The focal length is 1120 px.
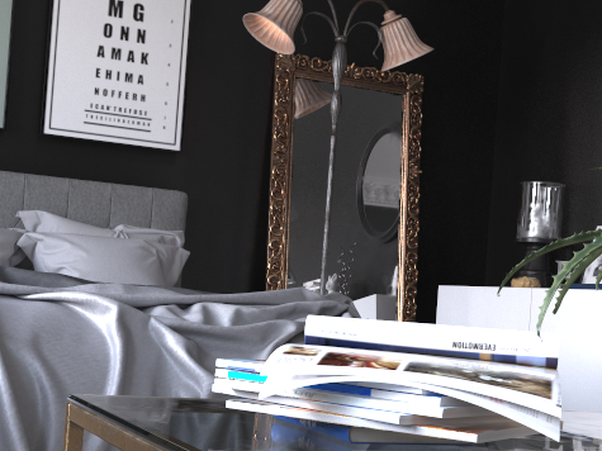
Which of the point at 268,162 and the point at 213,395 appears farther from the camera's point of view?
the point at 268,162

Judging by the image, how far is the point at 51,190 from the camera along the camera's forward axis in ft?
19.6

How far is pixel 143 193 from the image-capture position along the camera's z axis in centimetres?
619

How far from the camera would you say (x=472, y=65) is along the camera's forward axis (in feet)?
23.7

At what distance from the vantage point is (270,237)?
6.51 metres

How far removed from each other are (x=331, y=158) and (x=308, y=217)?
646 mm

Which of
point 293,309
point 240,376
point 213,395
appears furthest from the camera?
point 293,309

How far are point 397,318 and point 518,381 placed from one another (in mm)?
5603

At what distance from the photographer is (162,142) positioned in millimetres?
6347

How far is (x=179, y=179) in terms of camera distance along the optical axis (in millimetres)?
6431

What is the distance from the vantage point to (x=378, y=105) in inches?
272

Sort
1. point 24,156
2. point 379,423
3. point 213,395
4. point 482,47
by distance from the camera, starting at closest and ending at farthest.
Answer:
point 379,423 → point 213,395 → point 24,156 → point 482,47

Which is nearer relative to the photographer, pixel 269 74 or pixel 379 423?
pixel 379 423

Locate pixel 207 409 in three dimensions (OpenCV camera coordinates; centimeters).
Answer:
(-13, 25, 153)

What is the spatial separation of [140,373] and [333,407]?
2.33 meters

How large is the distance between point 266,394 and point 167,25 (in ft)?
17.7

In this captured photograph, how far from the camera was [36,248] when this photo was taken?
221 inches

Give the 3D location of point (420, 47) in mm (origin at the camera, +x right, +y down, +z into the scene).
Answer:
(653, -971, 6207)

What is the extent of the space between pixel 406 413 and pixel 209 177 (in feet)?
17.7

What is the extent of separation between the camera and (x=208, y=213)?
6494mm

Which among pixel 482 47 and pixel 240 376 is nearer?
pixel 240 376

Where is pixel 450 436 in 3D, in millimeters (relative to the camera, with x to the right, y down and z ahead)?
(154, 217, 1142)

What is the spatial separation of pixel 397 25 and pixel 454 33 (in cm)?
110
